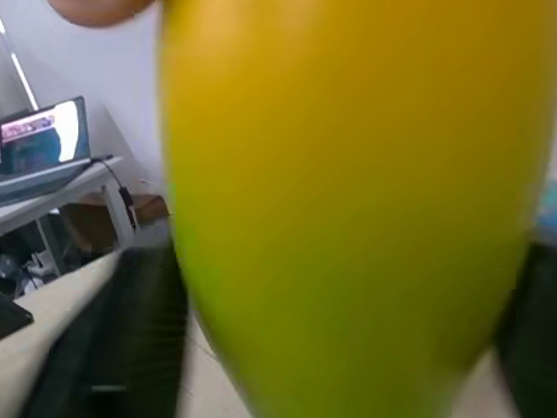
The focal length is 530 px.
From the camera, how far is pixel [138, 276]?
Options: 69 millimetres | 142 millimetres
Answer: 69 millimetres
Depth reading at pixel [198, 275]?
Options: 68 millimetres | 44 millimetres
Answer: 68 millimetres
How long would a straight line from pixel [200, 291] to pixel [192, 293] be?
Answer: 4 millimetres
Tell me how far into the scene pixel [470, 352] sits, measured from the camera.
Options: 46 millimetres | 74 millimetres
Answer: 74 millimetres
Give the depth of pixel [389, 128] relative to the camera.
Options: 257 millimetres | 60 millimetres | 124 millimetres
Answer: 60 millimetres
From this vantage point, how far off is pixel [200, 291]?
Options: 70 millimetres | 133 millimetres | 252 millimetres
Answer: 70 millimetres
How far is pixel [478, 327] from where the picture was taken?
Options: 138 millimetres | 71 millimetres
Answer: 71 millimetres
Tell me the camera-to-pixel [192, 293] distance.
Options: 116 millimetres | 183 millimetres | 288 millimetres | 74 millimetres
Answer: 74 millimetres
